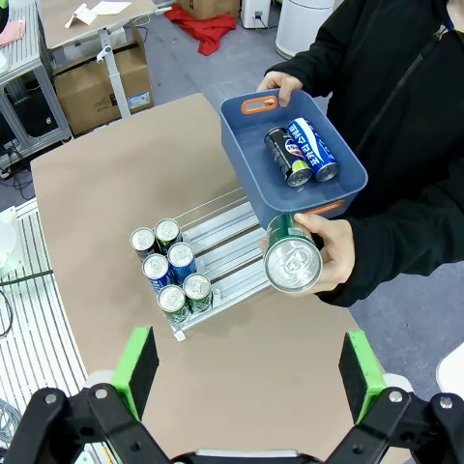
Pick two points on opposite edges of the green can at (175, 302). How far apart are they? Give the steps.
Physical size ≈ 4.9 cm
Endpoints: (162, 311), (185, 297)
Size in the image = √((185 − 162)² + (311 − 297)²) = 27 px
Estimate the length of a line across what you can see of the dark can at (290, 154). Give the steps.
Physical size ≈ 5.0 cm
Endpoints: (276, 163), (299, 150)
Size in the image = √((299 − 276)² + (163 − 150)²) = 26 px
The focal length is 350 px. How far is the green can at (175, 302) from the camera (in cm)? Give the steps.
Depth = focal length × physical size / size in the image = 350 × 4.9 / 27 = 63.5 cm
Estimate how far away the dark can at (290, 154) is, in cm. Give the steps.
Depth = focal length × physical size / size in the image = 350 × 5.0 / 26 = 67.3 cm
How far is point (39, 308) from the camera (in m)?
0.87
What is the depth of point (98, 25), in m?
1.36
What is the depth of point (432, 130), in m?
0.54
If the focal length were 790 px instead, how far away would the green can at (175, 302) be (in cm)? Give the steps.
Depth = focal length × physical size / size in the image = 790 × 4.9 / 27 = 143.4 cm
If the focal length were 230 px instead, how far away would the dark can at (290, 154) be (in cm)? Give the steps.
Depth = focal length × physical size / size in the image = 230 × 5.0 / 26 = 44.2 cm
